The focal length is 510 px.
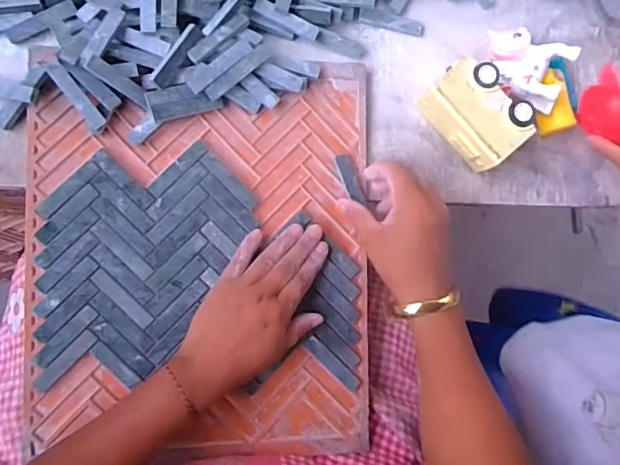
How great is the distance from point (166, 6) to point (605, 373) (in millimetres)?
502

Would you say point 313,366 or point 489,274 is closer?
point 313,366

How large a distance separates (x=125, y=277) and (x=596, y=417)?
413 mm

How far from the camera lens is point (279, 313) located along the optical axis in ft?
1.407

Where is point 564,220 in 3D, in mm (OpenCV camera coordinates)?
(512, -25, 1039)

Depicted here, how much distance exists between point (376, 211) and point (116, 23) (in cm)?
29.0

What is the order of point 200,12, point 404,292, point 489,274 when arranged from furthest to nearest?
point 489,274
point 200,12
point 404,292

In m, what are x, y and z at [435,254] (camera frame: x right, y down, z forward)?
(0.101, 0.018, 0.414)

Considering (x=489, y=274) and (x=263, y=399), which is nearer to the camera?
(x=263, y=399)

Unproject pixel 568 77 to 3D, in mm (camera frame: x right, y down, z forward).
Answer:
(263, -158, 526)

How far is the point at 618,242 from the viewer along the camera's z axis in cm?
107.7

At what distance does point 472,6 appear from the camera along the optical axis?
527mm

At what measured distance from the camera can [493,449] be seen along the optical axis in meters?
0.396

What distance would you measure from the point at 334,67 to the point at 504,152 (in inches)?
6.94

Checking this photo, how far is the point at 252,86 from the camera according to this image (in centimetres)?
46.8

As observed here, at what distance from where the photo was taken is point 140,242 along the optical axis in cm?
44.9

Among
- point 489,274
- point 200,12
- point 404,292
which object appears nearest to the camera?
point 404,292

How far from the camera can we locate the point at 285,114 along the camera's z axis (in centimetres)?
48.4

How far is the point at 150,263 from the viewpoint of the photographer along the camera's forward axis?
448mm

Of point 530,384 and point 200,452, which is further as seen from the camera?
point 530,384

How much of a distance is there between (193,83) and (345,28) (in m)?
0.163

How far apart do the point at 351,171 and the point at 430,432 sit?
238 millimetres

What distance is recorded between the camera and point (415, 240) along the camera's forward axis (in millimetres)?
415
